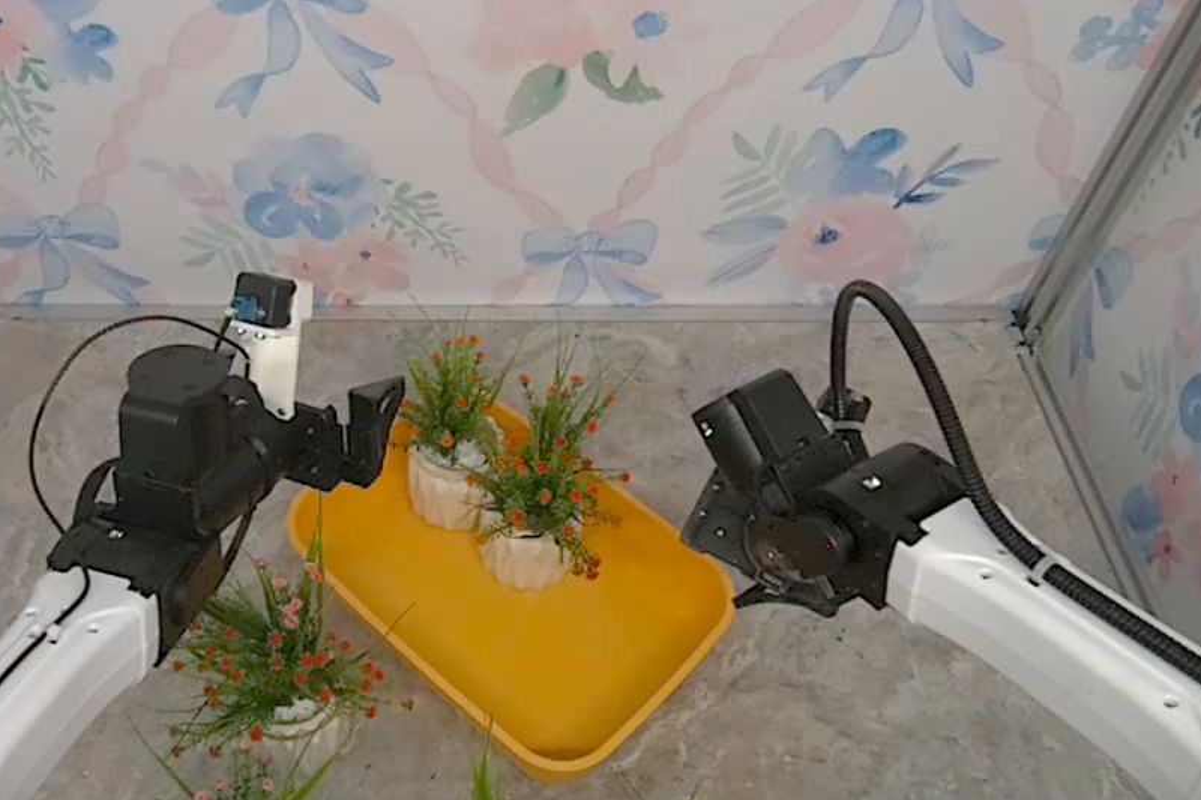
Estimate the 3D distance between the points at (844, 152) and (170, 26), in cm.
65.9
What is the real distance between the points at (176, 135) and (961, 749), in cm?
90.0
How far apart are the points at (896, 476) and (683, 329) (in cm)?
64.4
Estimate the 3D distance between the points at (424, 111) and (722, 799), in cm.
67.1
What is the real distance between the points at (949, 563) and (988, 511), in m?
0.032
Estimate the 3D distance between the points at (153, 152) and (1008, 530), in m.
0.852
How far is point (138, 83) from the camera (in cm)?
104.7
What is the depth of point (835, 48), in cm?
102.3
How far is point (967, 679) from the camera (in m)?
0.965
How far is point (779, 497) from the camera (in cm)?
65.0
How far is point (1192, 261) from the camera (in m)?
1.031
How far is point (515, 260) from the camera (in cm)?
122.2
